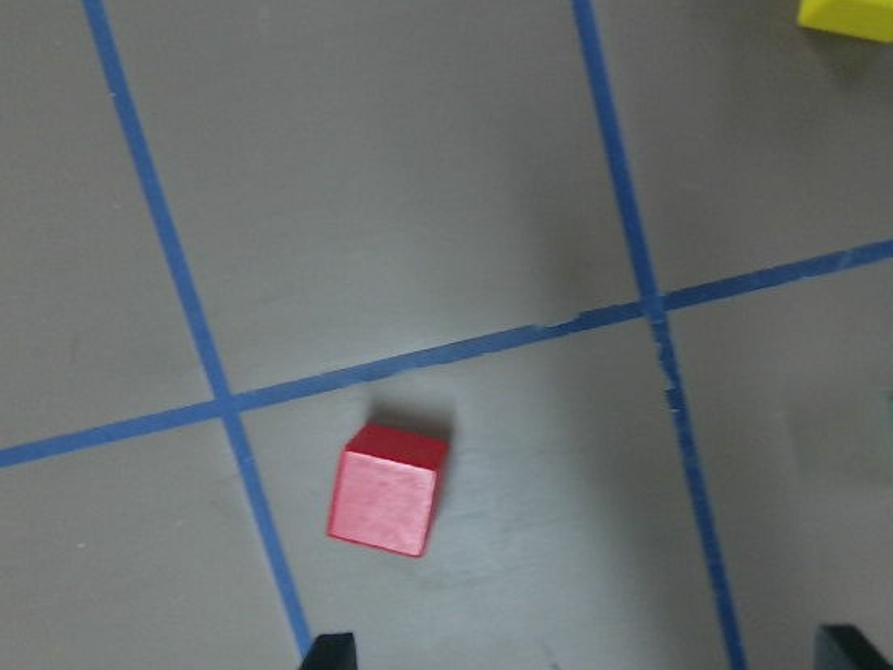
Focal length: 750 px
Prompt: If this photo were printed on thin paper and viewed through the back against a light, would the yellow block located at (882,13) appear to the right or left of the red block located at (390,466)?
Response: Left

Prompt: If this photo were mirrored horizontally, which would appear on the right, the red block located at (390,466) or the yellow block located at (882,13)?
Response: The red block

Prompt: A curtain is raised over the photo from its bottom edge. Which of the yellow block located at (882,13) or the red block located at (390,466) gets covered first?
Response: The red block

